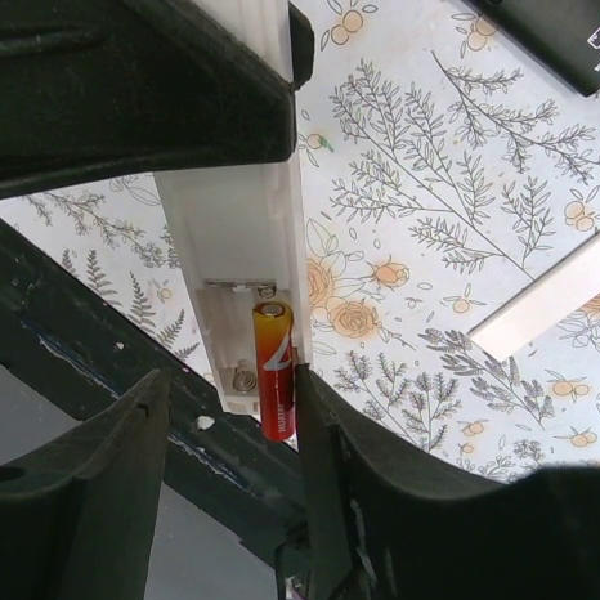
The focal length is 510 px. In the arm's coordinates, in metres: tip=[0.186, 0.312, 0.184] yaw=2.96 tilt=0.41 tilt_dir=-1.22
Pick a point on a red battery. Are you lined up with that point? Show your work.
Red battery: pixel (272, 316)
Spot straight below the gripper: (237, 368)
Offset right in the picture: about 0.012 m
Offset up in the picture: about 0.026 m
Picture right, in the arm's axes = (cos(yaw), sin(yaw)) = (cos(2.96), sin(2.96)) = (-0.984, 0.181)
Picture up, in the arm's axes = (-sin(yaw), cos(yaw)) = (-0.181, -0.984)
Move = offset right * picture right + offset up * picture up = 0.012 * (-0.984, 0.181) + 0.026 * (-0.181, -0.984) = (-0.017, -0.023) m
Target = tip + move = (0.186, 0.312) + (-0.017, -0.023) = (0.169, 0.289) m
Distance to move = sqrt((-0.017)^2 + (-0.023)^2) = 0.029 m
Lined up (within 0.02 m)? 0.029 >= 0.02, so no
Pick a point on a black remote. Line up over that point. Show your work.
Black remote: pixel (585, 39)
Spot straight below the gripper: (237, 368)
Offset right in the picture: about 0.119 m
Offset up in the picture: about 0.087 m
Picture right, in the arm's axes = (cos(yaw), sin(yaw)) = (cos(2.96), sin(2.96)) = (-0.984, 0.181)
Picture up, in the arm's axes = (-sin(yaw), cos(yaw)) = (-0.181, -0.984)
Move = offset right * picture right + offset up * picture up = 0.119 * (-0.984, 0.181) + 0.087 * (-0.181, -0.984) = (-0.133, -0.064) m
Target = tip + move = (0.186, 0.312) + (-0.133, -0.064) = (0.053, 0.248) m
Distance to move = sqrt((-0.133)^2 + (-0.064)^2) = 0.148 m
Lined up already (within 0.02 m)? 0.148 >= 0.02, so no
